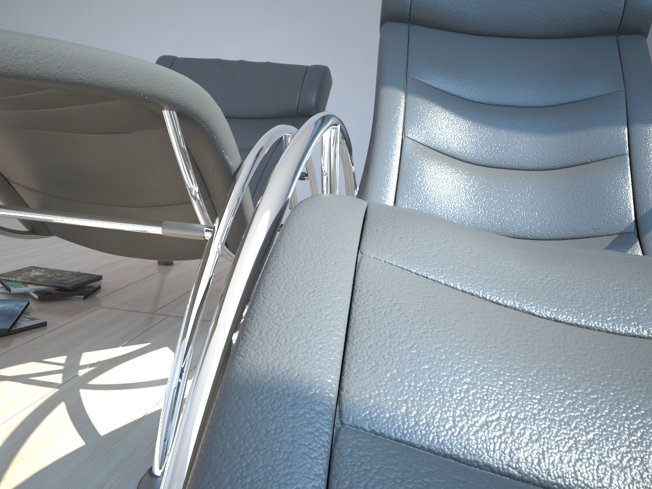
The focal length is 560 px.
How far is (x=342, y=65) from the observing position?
398 centimetres

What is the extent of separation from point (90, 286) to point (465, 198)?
153 cm

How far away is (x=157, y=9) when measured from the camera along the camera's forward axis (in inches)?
162

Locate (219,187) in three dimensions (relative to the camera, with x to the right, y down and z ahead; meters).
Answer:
(-0.24, -0.13, 1.30)

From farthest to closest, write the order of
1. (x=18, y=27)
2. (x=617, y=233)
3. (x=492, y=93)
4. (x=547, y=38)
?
(x=18, y=27)
(x=547, y=38)
(x=492, y=93)
(x=617, y=233)

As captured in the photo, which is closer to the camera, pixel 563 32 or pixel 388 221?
pixel 388 221

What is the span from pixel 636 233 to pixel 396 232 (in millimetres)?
910

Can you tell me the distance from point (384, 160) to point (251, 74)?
119cm

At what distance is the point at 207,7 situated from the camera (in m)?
4.06

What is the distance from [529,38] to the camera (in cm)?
157

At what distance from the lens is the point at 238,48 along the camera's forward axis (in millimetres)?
4071

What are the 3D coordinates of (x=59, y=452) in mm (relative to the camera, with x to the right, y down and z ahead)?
(-502, 392, 1064)

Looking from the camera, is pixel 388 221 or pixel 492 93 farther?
pixel 492 93

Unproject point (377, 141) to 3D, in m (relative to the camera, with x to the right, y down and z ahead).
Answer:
(0.12, -0.25, 1.35)

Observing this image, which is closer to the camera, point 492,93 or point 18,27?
point 492,93

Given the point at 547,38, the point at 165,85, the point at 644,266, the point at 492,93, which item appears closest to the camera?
the point at 644,266

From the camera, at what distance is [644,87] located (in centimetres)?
138

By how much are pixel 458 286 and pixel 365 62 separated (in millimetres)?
3727

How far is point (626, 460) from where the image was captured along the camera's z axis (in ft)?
1.09

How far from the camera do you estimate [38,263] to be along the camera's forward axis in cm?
253

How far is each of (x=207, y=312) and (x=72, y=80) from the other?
1.40m

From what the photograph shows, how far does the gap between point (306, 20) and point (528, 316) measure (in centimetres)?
389

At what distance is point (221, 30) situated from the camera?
4070mm
